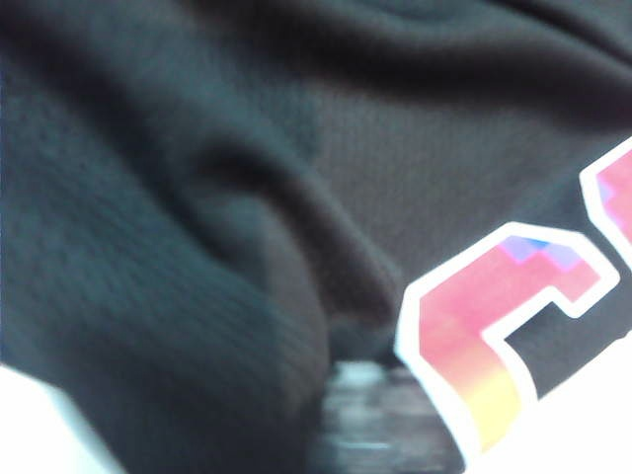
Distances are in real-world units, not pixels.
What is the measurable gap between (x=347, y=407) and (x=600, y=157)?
0.14 m

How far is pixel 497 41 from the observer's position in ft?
0.48

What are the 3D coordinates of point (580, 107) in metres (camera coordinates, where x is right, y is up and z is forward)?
(0.096, 0.049, 0.169)

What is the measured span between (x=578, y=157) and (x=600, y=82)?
0.099 ft

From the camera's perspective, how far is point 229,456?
0.340 ft

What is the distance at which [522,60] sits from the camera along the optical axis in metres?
0.15

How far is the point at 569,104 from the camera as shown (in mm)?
167

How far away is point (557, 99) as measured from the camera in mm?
164

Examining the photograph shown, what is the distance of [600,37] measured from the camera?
169 millimetres

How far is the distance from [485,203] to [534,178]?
0.03m

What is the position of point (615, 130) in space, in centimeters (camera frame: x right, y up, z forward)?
(11.3, 4.2, 17.5)

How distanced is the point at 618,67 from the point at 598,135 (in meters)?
0.03

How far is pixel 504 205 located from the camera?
156mm

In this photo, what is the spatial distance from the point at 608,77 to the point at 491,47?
58mm

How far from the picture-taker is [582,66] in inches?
6.50

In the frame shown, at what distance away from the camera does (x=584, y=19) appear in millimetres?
164

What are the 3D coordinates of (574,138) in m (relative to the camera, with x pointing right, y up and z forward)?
(0.094, 0.037, 0.169)
